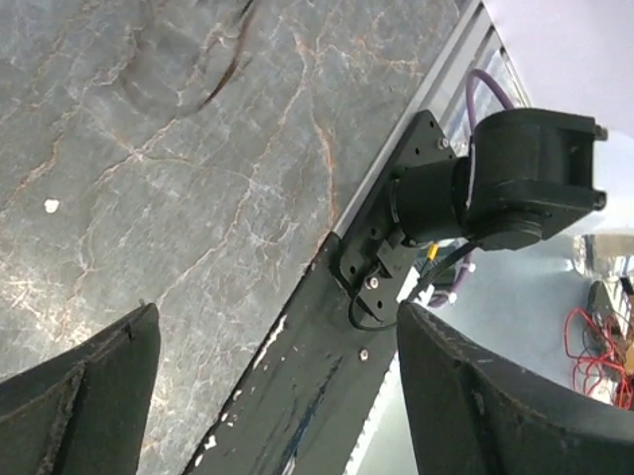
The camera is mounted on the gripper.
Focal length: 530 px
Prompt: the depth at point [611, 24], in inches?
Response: Maybe 22.5 in.

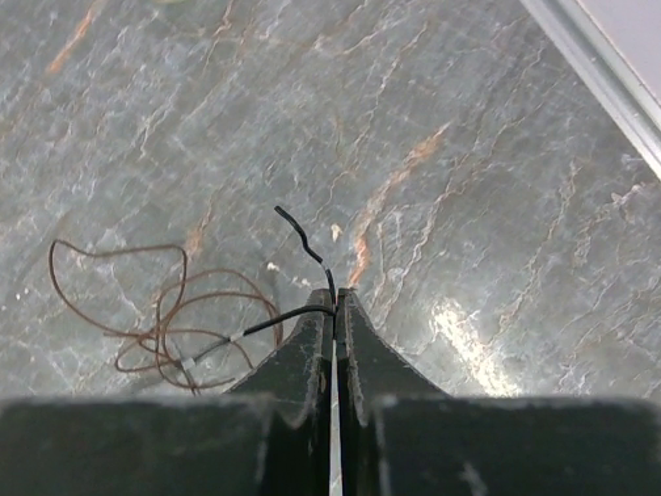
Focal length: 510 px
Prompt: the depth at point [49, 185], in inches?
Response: Maybe 14.4 in.

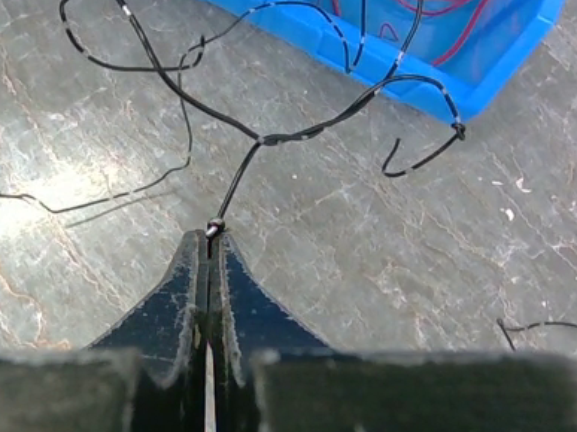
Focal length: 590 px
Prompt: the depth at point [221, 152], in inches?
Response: Maybe 15.3 in.

